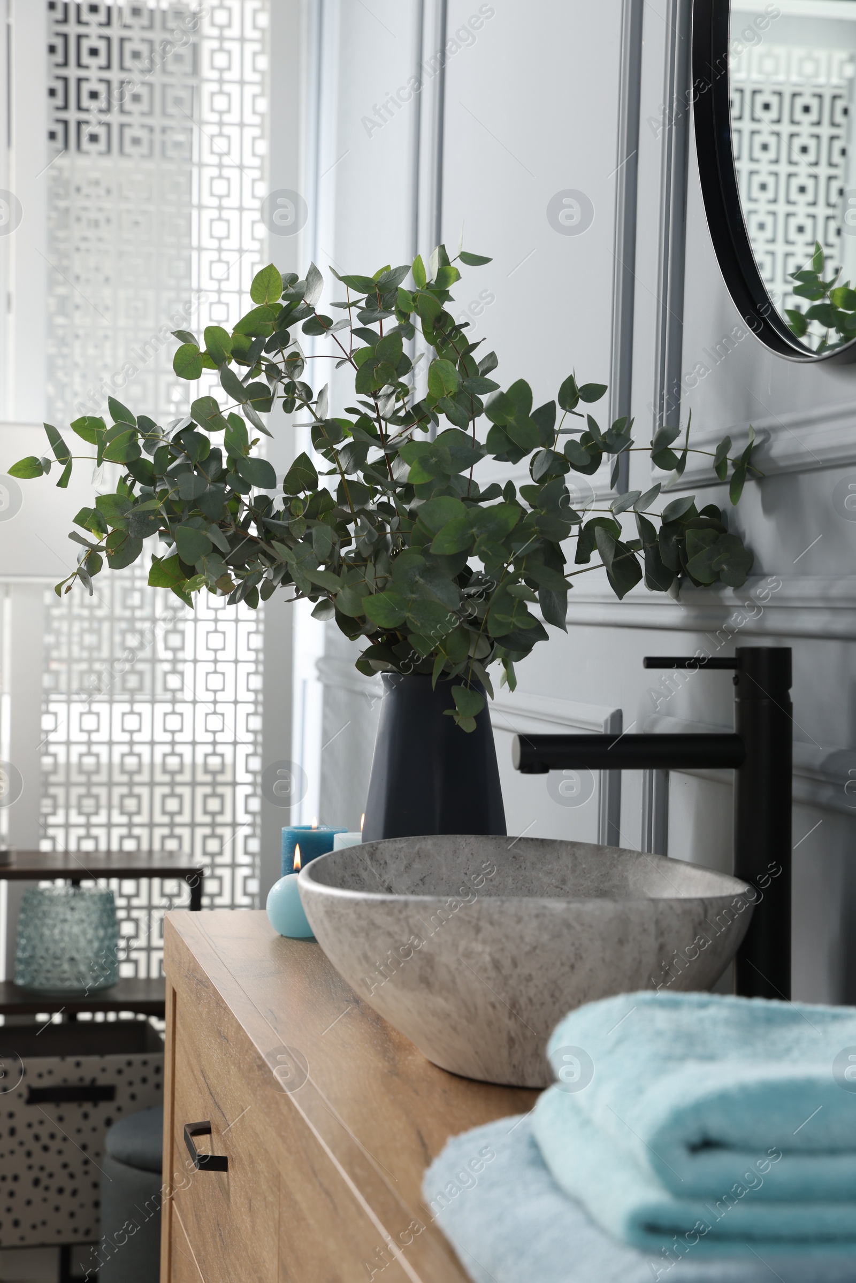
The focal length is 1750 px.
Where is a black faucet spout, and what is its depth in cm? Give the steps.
Position in the image: (751, 793)
Edge pixels: (654, 657), (789, 996)
Apparent span = √((789 - 654)² + (996 - 657)²) = 365 px
Real span ≈ 33.0 cm
Distance = focal length × real span / apparent span = 1750 × 33.0 / 365 = 158.2 cm
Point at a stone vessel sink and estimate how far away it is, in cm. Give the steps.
Position in the image: (515, 939)
Edge pixels: (319, 939), (746, 928)
Apparent span = √((746 - 319)² + (939 - 928)²) = 427 px
Real span ≈ 35.4 cm
Distance = focal length × real span / apparent span = 1750 × 35.4 / 427 = 145.1 cm
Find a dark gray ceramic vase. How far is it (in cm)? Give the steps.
Position in the image: (430, 766)
Edge pixels: (409, 676), (446, 831)
Apparent span = √((446 - 409)² + (831 - 676)²) = 159 px
Real span ≈ 17.3 cm
Distance = focal length × real span / apparent span = 1750 × 17.3 / 159 = 190.4 cm
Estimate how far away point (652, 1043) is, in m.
1.239
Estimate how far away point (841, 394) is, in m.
1.675
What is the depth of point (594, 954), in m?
1.410
